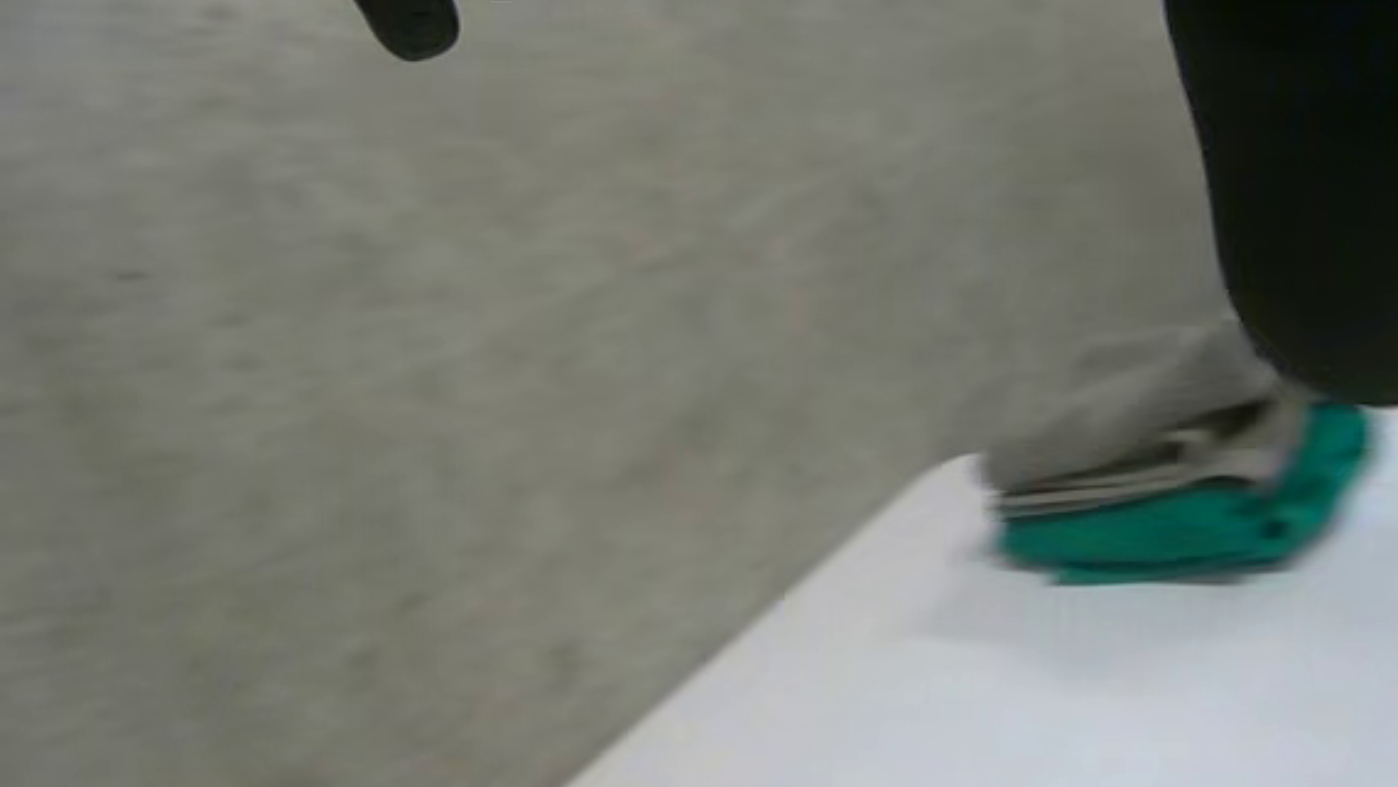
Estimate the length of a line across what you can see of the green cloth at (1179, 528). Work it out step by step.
True size: about 19.6 cm
Edges: (1059, 573), (1365, 459)
Size in pixels = sqrt((1365 - 1059)^2 + (573 - 459)^2) = 327 px
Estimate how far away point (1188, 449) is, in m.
0.550
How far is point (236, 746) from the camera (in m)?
0.548
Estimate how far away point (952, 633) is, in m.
0.623
